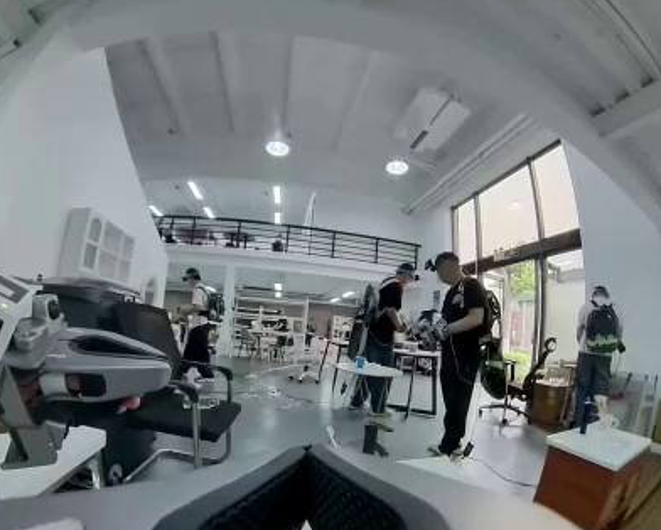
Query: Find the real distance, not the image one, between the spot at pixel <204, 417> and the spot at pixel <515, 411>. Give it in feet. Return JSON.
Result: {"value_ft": 11.8}
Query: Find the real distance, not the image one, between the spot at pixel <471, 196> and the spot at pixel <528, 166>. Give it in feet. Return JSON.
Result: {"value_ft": 5.9}
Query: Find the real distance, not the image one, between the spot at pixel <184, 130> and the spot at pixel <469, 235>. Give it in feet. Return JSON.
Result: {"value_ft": 25.1}
